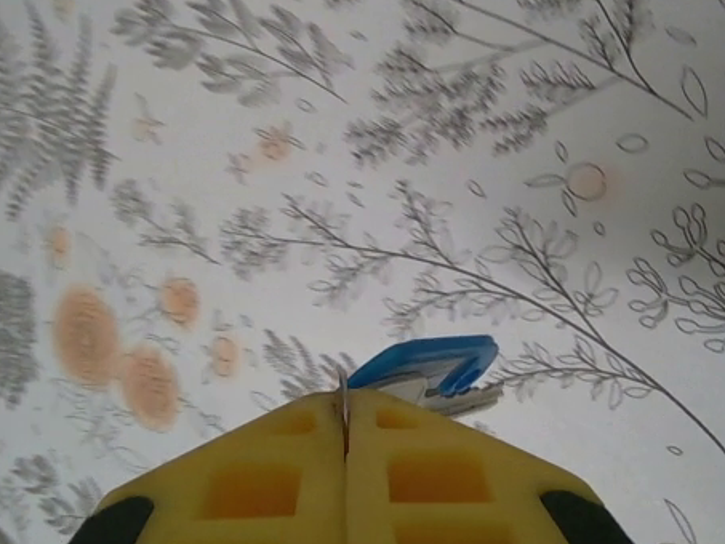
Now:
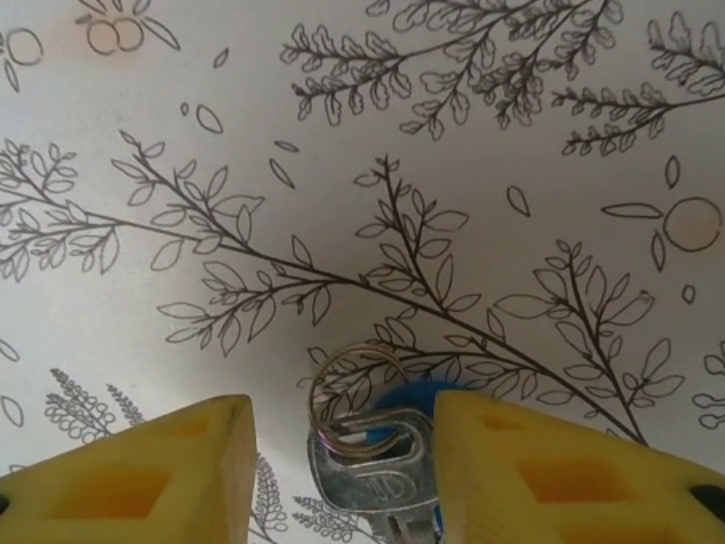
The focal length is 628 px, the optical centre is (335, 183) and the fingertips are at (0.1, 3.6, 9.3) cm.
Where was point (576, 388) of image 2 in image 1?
[545, 306]
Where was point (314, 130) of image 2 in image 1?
[366, 173]
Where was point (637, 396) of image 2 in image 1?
[588, 307]
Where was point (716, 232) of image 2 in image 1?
[602, 183]
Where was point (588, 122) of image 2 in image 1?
[502, 134]
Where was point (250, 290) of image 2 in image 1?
[349, 268]
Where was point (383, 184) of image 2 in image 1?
[403, 194]
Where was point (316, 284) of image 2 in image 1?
[380, 259]
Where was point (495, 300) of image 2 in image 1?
[478, 252]
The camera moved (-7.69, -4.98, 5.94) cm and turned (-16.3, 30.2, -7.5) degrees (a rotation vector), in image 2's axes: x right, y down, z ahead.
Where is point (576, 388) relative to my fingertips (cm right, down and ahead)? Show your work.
Match in image 1: (545, 306)
Lens distortion: small
Without the rotation = (545, 306) rotated by (16.3, -30.2, 7.5) degrees = (198, 125)
Shift in x = 198 - 576 = -378 px
Pixels from centre = 198 - 335 = -137 px
Depth = (focal length · move right - pixels from centre · move ahead) / shift = (628 · (-7.69) - (-137) · 5.94) / (-378) = (-4829.32 - (-813.78)) / (-378) = -4015.54 / (-378) = 10.6 cm
Right of the camera = (x - centre x) · depth / focal length = (576 - 335) · 10.6 / 628 = 4.1 cm
Down from the camera = (y - centre y) · depth / focal length = (388 - 183) · 10.6 / 628 = 3.5 cm
From the fingertips = (right, down, depth) - fingertips = (4.1, 3.5, 10.6) - (0.1, 3.6, 9.3) = (4.0, -0.1, 1.3) cm
Between the fingers? maybe
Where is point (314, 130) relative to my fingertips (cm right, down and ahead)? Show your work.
Match in image 1: (366, 173)
Lens distortion: small
Without the rotation = (366, 173) rotated by (16.3, -30.2, 7.5) degrees = (16, -49)
Shift in x = 16 - 314 = -298 px
Pixels from centre = 16 - 335 = -319 px
Depth = (focal length · move right - pixels from centre · move ahead) / shift = (628 · (-7.69) - (-319) · 5.94) / (-298) = (-4829.32 - (-1894.86)) / (-298) = -2934.46 / (-298) = 9.8 cm
Right of the camera = (x - centre x) · depth / focal length = (314 - 335) · 9.8 / 628 = -0.3 cm
Down from the camera = (y - centre y) · depth / focal length = (130 - 183) · 9.8 / 628 = -0.8 cm
From the fingertips = (right, down, depth) - fingertips = (-0.3, -0.8, 9.8) - (0.1, 3.6, 9.3) = (-0.4, -4.4, 0.5) cm
Between the fingers? no
